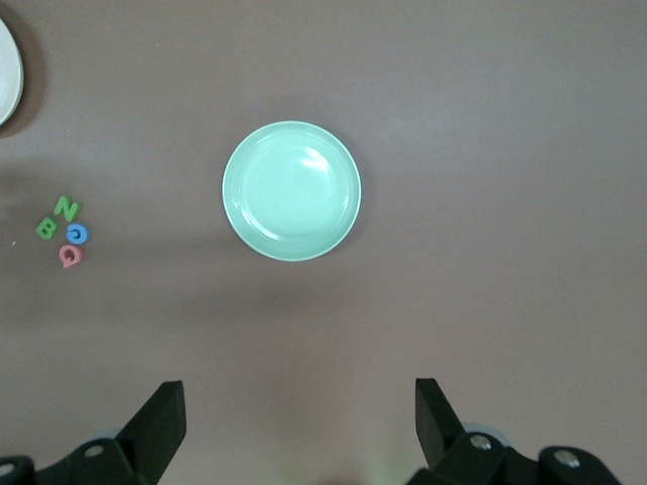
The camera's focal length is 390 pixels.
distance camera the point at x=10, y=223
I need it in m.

0.609 metres from the camera.

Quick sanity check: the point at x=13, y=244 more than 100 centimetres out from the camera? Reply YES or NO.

NO

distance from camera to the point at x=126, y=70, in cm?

The camera is 56.0 centimetres from the point at x=126, y=70.

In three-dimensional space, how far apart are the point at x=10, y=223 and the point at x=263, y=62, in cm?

Around 46.9 centimetres.

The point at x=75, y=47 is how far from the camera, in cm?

Somewhere near 55.7 centimetres.

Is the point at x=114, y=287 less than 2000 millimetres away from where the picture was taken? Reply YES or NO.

YES

